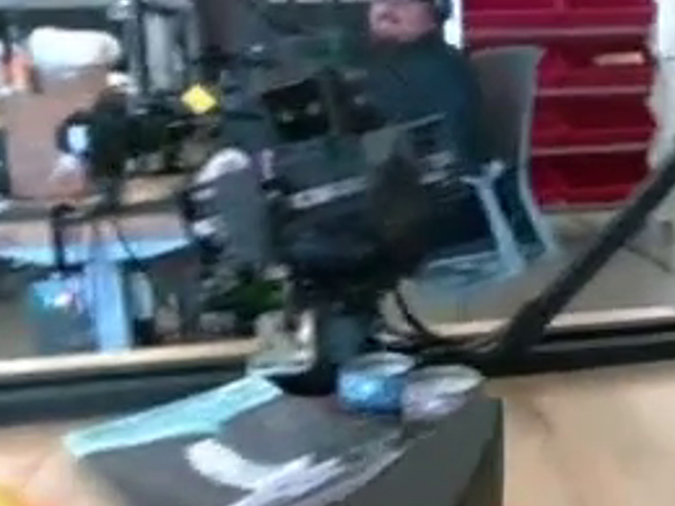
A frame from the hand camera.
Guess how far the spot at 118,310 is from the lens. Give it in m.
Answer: 2.586
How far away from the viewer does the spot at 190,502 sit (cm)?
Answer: 55.8
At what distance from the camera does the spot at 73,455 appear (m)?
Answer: 0.670
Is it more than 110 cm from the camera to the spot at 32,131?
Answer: Yes
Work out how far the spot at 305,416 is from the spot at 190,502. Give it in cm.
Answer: 12.9
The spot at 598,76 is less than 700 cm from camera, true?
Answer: Yes
